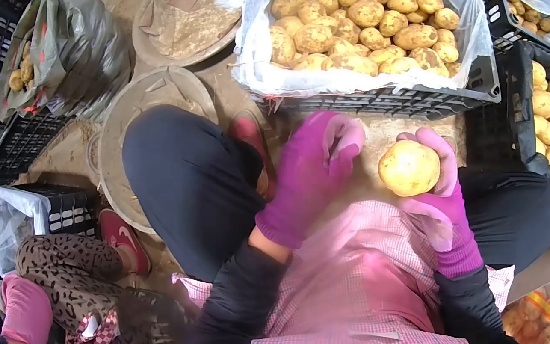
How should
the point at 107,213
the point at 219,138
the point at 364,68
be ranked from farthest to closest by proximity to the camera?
the point at 107,213
the point at 364,68
the point at 219,138

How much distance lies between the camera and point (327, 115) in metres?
0.257

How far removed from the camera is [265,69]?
39.8 centimetres

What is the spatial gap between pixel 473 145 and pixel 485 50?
346 millimetres

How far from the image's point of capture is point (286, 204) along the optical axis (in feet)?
0.865

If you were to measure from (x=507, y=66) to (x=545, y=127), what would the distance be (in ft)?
0.684

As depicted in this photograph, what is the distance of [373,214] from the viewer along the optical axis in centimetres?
40.6

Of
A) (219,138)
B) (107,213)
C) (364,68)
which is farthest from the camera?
(107,213)

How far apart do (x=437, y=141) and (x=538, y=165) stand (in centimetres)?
37.4

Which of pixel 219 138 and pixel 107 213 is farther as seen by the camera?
pixel 107 213

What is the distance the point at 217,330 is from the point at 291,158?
22.1 centimetres

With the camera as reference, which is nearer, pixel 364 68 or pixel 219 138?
pixel 219 138

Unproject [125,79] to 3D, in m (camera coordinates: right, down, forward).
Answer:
(-0.470, -0.278, 0.676)

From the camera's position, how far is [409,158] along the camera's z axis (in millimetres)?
231

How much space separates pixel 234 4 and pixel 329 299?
21.03 inches

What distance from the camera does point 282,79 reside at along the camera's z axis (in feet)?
1.304

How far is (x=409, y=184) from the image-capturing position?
0.785 feet

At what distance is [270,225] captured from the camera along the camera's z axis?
27.1 centimetres

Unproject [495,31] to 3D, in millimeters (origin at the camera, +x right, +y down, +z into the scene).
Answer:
(533, -387, 428)

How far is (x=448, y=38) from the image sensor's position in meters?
0.460

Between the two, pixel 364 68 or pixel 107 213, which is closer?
pixel 364 68

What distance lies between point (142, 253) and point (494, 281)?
843 mm

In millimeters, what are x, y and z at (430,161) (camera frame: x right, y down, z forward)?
(158, -12, 236)
